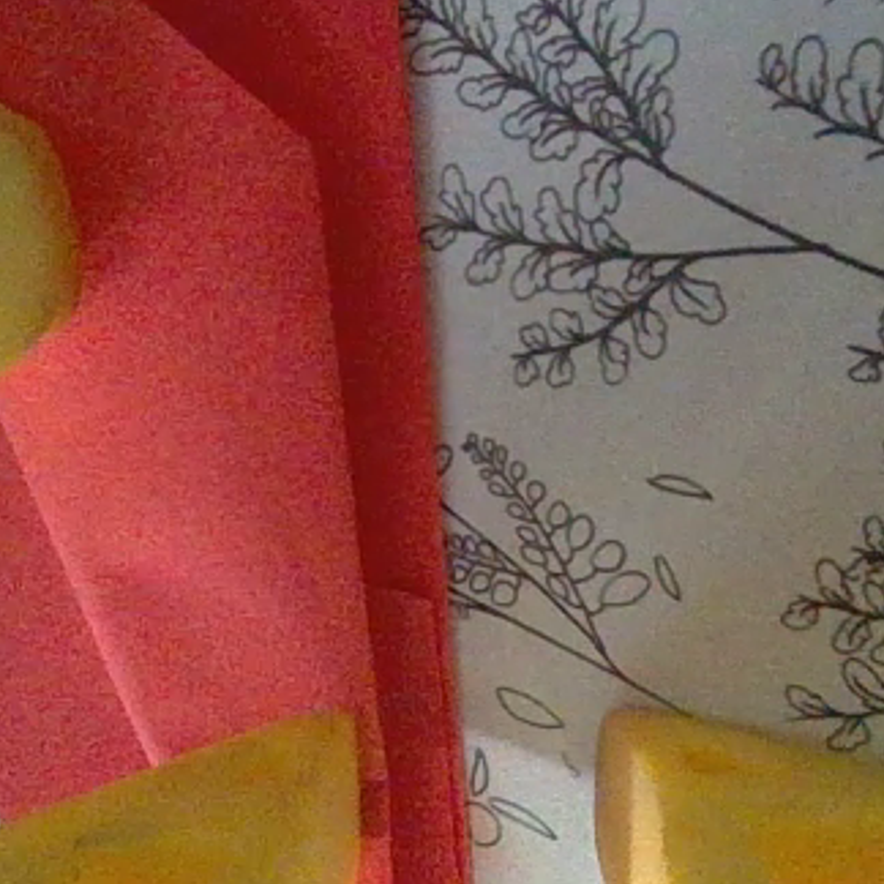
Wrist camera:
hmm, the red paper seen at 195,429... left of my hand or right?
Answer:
left
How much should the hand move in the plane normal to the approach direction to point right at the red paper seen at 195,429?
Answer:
2.5 cm left, 2.6 cm up
